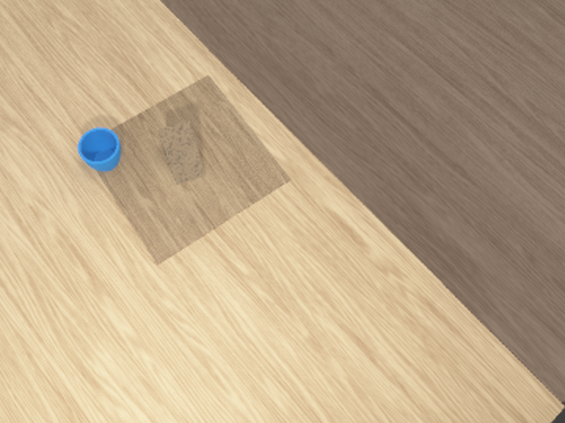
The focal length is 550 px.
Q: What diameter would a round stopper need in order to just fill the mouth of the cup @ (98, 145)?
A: 0.059 m.
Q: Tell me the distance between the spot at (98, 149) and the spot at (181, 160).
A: 0.153 m.
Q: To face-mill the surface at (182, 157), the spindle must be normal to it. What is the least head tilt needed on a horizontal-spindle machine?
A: 40°.
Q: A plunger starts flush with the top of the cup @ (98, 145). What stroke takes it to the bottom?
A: 0.050 m.
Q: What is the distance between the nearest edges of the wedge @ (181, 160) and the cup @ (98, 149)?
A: 0.068 m.
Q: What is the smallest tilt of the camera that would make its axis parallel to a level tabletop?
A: 68°.
